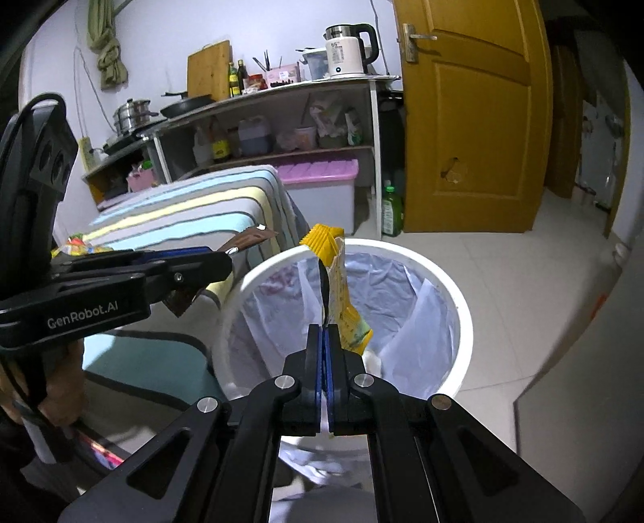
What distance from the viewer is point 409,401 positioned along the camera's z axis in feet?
0.230

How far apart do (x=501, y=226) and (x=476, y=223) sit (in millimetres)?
174

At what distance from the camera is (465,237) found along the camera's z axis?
3.555 feet

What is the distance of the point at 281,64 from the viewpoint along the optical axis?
33.54 inches

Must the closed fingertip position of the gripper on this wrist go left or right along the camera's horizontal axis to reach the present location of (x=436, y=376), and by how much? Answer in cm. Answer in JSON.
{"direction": "right", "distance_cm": 11.0}

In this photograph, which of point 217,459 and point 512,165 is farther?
point 512,165

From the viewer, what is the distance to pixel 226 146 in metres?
1.172

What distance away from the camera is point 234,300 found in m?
0.242

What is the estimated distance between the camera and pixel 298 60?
830 millimetres

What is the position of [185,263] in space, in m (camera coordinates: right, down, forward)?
(-0.074, -0.004, 0.121)

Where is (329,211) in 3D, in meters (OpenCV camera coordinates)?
(0.041, -0.263, 1.092)

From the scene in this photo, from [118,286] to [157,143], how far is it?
1233mm

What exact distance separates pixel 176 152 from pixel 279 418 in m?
1.411

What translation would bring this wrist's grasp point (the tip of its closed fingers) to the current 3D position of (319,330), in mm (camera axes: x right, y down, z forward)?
(-2, -8, -17)

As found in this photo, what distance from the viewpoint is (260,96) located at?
0.819 meters

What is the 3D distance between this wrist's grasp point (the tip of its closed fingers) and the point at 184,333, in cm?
11.2

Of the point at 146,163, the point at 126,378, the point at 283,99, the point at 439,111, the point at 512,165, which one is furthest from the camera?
the point at 283,99

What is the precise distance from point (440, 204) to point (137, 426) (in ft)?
4.007

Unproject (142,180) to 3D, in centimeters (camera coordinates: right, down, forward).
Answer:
(-91.8, -46.5, 97.6)

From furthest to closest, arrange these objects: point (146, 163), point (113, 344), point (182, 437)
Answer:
1. point (146, 163)
2. point (113, 344)
3. point (182, 437)

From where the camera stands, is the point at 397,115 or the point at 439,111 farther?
the point at 397,115

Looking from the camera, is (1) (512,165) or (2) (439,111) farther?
(1) (512,165)

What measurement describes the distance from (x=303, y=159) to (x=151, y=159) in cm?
79.2

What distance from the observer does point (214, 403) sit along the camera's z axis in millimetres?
65

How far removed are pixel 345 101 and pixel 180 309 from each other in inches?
50.72

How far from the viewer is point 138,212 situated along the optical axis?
1.400ft

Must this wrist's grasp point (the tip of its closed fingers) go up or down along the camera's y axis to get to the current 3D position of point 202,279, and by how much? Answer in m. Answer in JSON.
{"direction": "up", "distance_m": 0.031}
